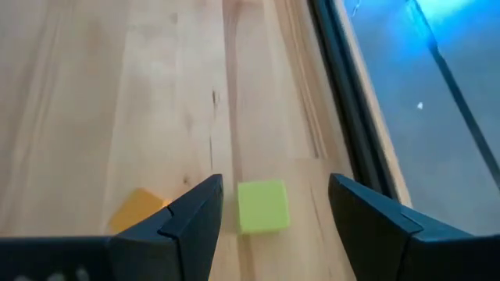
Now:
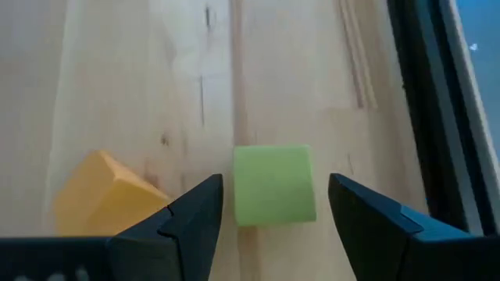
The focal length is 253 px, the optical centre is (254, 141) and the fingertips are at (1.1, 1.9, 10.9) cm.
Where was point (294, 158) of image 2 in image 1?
[274, 188]
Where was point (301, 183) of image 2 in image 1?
[280, 204]
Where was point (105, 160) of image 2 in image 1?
[146, 194]
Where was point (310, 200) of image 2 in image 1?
[285, 214]
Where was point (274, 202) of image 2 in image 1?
[264, 216]
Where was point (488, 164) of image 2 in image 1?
[397, 198]
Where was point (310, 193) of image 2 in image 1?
[285, 210]
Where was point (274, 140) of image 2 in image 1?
[261, 179]
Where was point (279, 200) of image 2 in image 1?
[266, 215]
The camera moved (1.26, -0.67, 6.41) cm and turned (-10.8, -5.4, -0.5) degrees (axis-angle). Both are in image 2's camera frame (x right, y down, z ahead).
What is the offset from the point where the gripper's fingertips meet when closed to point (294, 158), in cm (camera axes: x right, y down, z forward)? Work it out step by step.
Match in image 1: (274, 188)
Lens distortion: small
With the camera's turn undone = (274, 188) rotated by (10.8, 5.4, 0.5) degrees = (298, 140)
Disparity in y = 140 - 158 = -18 px
Pixels from centre = 140 - 141 = -1 px
Depth = (focal length * move down - pixels from centre * move ahead) / disparity = (253 * (-0.67) - (-1) * 6.41) / (-18) = (-169.51 - (-6.41)) / (-18) = -163.1 / (-18) = 9.1 cm
Right of the camera = (x - centre x) * depth / focal length = (294 - 254) * 9.1 / 253 = 1.4 cm
Down from the camera = (y - centre y) * depth / focal length = (158 - 141) * 9.1 / 253 = 0.6 cm
From the fingertips = (right, down, depth) - fingertips = (1.4, 0.6, 9.1) - (1.1, 1.9, 10.9) = (0.3, -1.3, -1.8) cm
Would the fingertips close on that exact spot? maybe
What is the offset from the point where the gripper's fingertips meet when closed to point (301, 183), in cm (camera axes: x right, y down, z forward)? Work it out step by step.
Match in image 1: (280, 204)
Lens distortion: small
With the camera's turn undone = (280, 204) rotated by (10.8, 5.4, 0.5) degrees = (303, 156)
Disparity in y = 156 - 183 = -27 px
Pixels from centre = 156 - 141 = 15 px
Depth = (focal length * move down - pixels from centre * move ahead) / disparity = (253 * (-0.67) - 15 * 6.41) / (-27) = (-169.51 - 96.15) / (-27) = -265.66 / (-27) = 9.8 cm
Right of the camera = (x - centre x) * depth / focal length = (301 - 254) * 9.8 / 253 = 1.8 cm
Down from the camera = (y - centre y) * depth / focal length = (183 - 141) * 9.8 / 253 = 1.6 cm
From the fingertips = (right, down, depth) - fingertips = (1.8, 1.6, 9.8) - (1.1, 1.9, 10.9) = (0.7, -0.3, -1.1) cm
Would the fingertips close on that exact spot? yes
